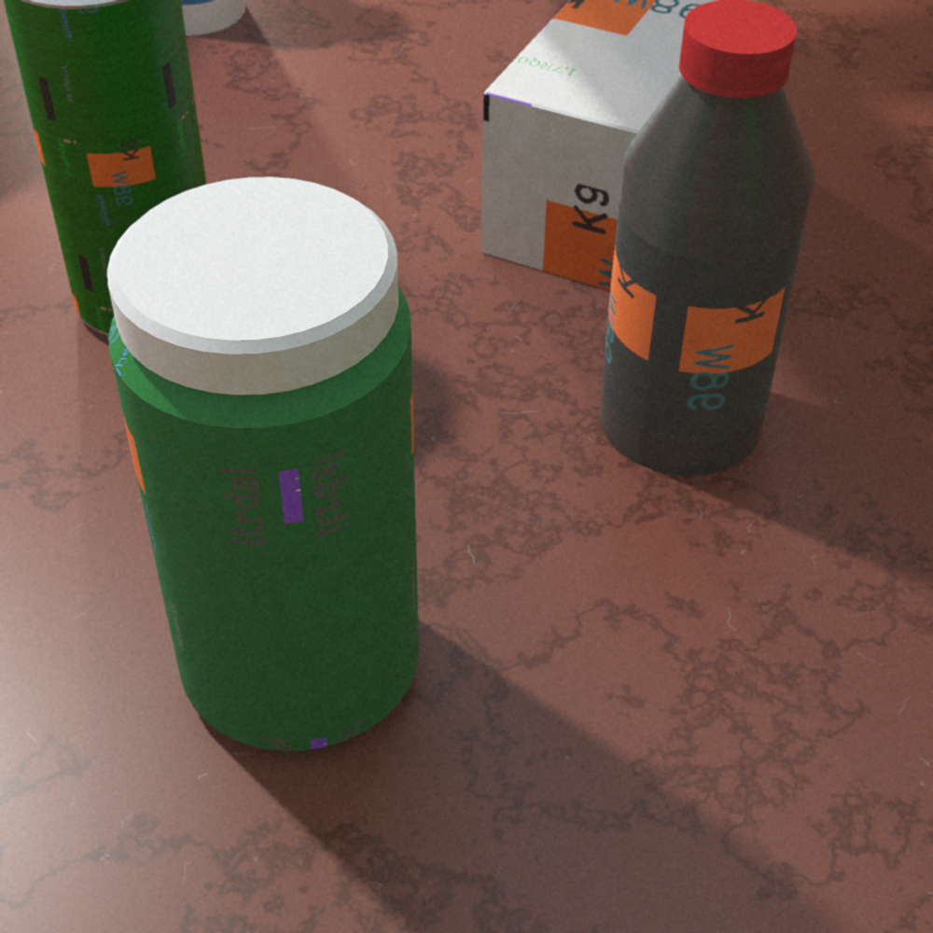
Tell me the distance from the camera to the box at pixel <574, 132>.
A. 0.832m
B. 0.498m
B
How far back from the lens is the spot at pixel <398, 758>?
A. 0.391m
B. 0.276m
A
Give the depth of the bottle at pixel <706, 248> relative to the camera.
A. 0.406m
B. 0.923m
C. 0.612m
A
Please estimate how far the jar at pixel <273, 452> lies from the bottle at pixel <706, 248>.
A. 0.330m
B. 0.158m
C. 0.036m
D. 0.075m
B
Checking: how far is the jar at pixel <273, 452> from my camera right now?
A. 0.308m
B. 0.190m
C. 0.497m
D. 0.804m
A
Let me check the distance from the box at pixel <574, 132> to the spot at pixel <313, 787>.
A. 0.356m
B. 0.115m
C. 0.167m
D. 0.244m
D
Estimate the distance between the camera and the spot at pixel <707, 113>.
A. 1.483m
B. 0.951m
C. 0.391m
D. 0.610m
C
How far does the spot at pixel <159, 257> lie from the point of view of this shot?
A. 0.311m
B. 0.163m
A
